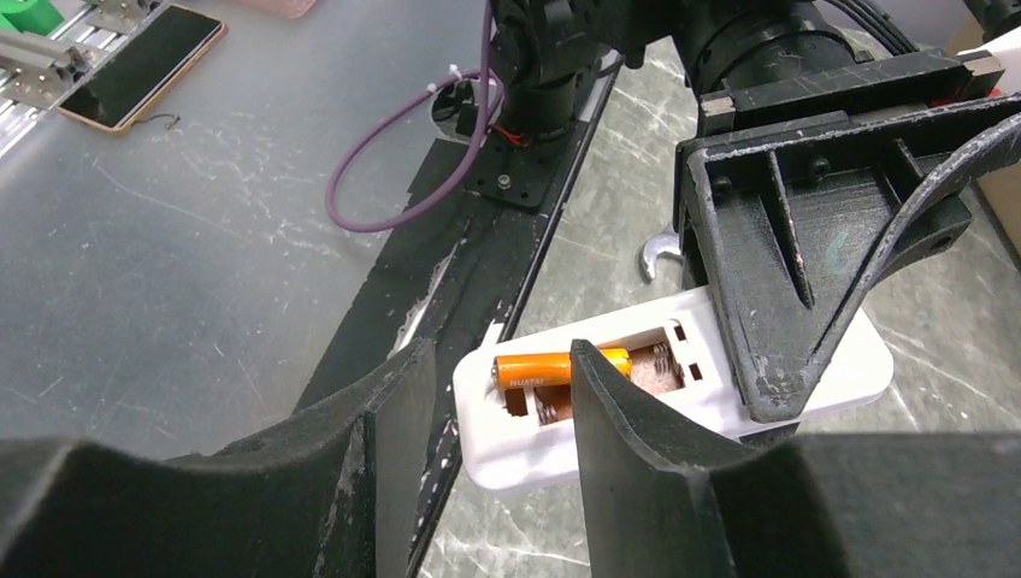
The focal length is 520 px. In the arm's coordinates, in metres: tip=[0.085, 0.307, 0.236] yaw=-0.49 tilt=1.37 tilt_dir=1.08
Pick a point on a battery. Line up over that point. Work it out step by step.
Battery: at (548, 367)
Going straight down, the gripper lands at: (501, 367)
Error right in the image ~ 0.015 m
Error up in the image ~ 0.000 m
Image right, in the arm's axes = (cos(yaw), sin(yaw)) = (cos(-0.49), sin(-0.49)) = (0.882, -0.471)
Image up, in the arm's axes = (-sin(yaw), cos(yaw)) = (0.471, 0.882)
Move = error right * image right + error up * image up = 0.015 * (0.882, -0.471) + 0.000 * (0.471, 0.882) = (0.013, -0.007) m
Target = tip + move = (0.085, 0.307) + (0.013, -0.007) = (0.098, 0.300) m
Length of the move = sqrt(0.013**2 + (-0.007)**2) = 0.015 m
Lined up to begin with (within 0.02 m)? 0.015 < 0.02, so yes
